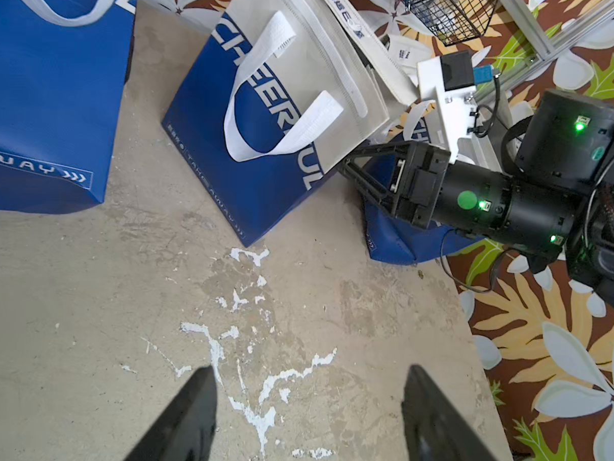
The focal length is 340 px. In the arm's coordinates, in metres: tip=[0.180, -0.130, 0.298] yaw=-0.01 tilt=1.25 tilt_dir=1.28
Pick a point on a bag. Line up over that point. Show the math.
Bag: at (278, 101)
Going straight down, the gripper lands at: (77, 452)
Gap right in the image ≈ 0.044 m
Gap up in the image ≈ 0.268 m
Image right, in the arm's axes = (cos(yaw), sin(yaw)) = (cos(-0.01), sin(-0.01)) = (1.000, -0.010)
Image up, in the arm's axes = (-sin(yaw), cos(yaw)) = (0.010, 1.000)
Move = gap right × image right + gap up × image up = 0.044 × (1.000, -0.010) + 0.268 × (0.010, 1.000) = (0.047, 0.268) m
Goal = tip + move = (0.180, -0.130) + (0.047, 0.268) = (0.227, 0.138) m
Distance to move = √(0.047² + 0.268²) = 0.272 m
Already lined up (within 0.02 m)? 0.272 ≥ 0.02, so no
